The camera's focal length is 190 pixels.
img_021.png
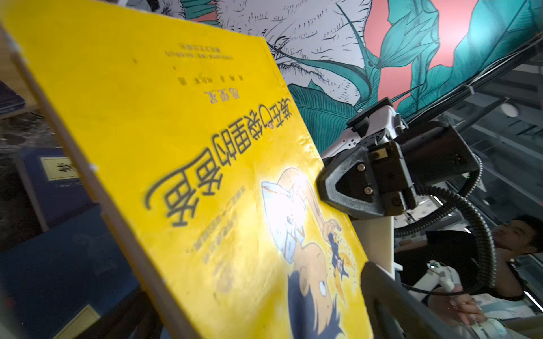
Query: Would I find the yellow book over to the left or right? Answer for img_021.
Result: left
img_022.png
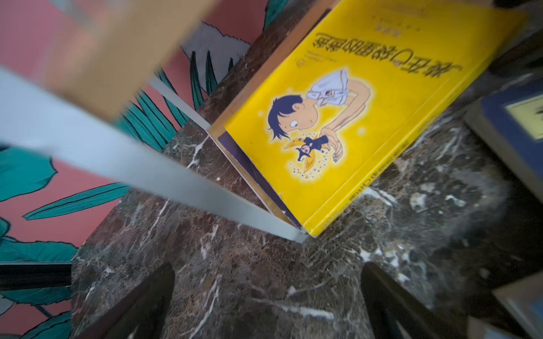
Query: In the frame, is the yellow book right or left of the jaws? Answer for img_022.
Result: right
